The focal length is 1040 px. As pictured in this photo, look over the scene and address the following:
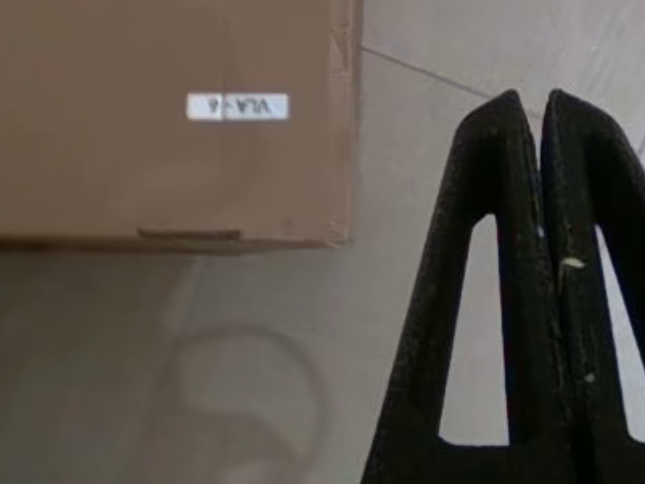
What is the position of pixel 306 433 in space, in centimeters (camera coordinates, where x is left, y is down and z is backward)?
(0.8, 10.6, -59.3)

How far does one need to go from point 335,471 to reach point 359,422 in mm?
32

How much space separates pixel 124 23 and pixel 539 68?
0.774 feet

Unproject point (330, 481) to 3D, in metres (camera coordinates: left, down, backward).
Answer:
(-0.005, 0.133, -0.595)

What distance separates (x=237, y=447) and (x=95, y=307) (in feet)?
0.364

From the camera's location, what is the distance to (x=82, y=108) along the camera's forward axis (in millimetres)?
434

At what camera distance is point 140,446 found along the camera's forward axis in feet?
1.989

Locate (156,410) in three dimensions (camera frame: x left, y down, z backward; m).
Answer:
(0.091, 0.093, -0.603)

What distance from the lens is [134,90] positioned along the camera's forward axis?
43.1 centimetres

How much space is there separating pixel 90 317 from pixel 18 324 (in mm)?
41

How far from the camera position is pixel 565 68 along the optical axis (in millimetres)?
557

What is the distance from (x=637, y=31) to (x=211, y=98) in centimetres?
25.8

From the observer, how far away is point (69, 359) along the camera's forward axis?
1.986 feet

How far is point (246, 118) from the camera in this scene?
42.4 centimetres

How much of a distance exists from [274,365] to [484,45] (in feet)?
0.698

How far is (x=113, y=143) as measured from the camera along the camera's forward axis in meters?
0.432

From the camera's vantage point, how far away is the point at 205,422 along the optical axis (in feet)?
1.968

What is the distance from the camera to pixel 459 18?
1.830ft
